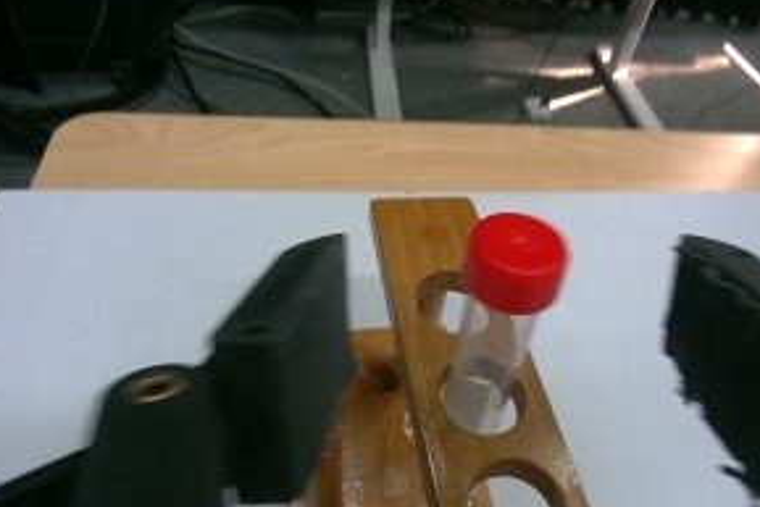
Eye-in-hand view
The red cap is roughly 2 centimeters across.
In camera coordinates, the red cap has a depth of 11 centimeters.
